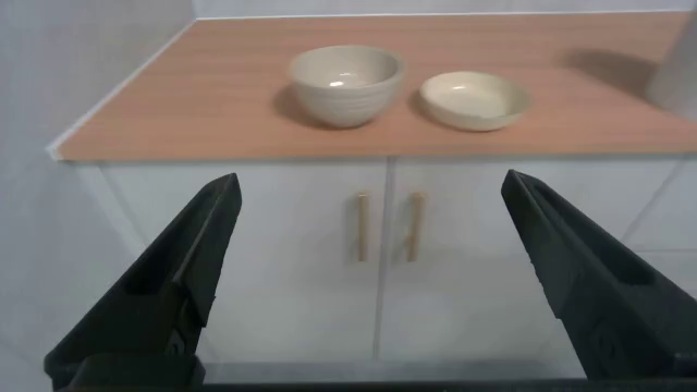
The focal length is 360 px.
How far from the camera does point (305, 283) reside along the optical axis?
606 millimetres

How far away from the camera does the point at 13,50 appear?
36.5cm

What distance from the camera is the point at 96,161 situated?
0.437m

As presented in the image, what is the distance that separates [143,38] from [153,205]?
288 mm

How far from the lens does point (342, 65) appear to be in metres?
0.505

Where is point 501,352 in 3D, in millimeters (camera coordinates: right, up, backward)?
(341, -335, -780)

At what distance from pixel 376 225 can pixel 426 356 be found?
45.8 cm

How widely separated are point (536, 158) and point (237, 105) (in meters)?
0.405

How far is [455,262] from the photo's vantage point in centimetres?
56.9

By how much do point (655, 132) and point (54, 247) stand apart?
783 millimetres

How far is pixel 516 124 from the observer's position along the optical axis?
18.66 inches

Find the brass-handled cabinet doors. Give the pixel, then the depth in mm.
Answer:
(387,250), 547 mm

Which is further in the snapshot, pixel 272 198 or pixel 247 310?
pixel 247 310

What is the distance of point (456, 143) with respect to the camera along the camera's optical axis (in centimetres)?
43.4

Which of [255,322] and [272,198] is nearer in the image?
[272,198]

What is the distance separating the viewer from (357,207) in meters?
0.486

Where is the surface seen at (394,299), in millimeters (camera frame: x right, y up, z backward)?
(84, -178, -639)

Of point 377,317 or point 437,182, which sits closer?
point 437,182
